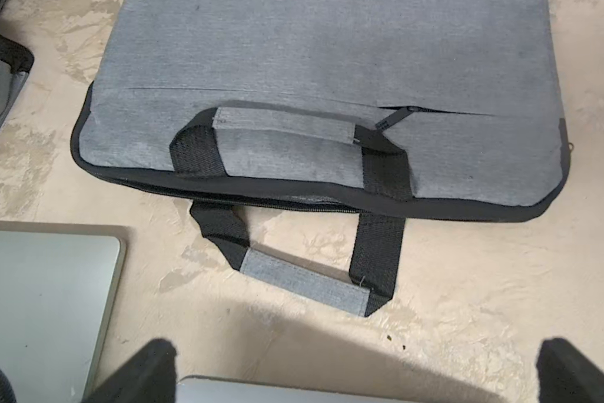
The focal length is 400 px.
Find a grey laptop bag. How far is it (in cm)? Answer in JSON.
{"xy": [330, 67], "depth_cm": 34.0}
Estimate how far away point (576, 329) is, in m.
0.279
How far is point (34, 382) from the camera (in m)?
0.295
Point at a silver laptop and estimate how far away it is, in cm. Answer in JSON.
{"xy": [5, 298], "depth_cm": 32.0}
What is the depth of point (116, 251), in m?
0.325
